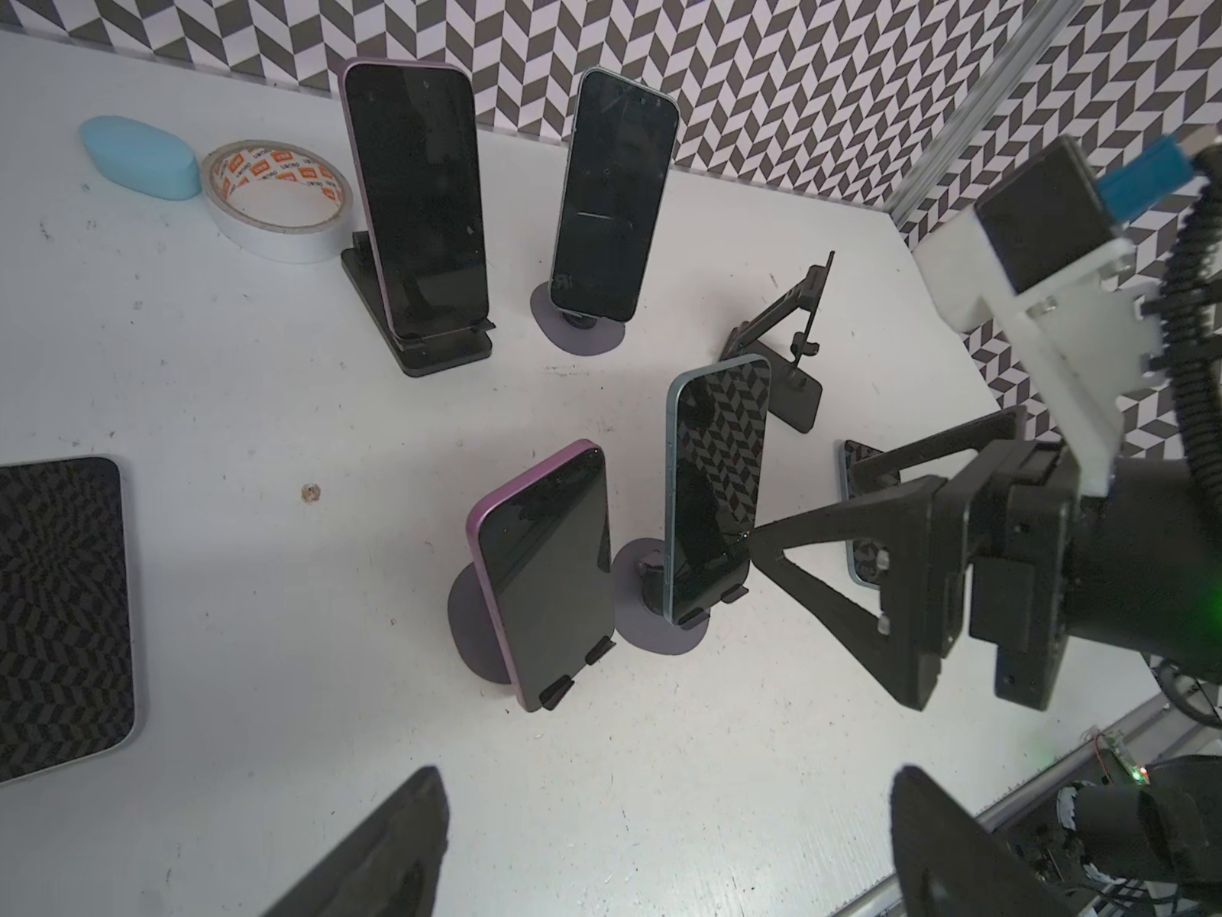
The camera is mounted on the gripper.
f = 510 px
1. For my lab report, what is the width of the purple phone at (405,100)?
7.1 cm
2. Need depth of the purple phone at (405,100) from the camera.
28.3 cm
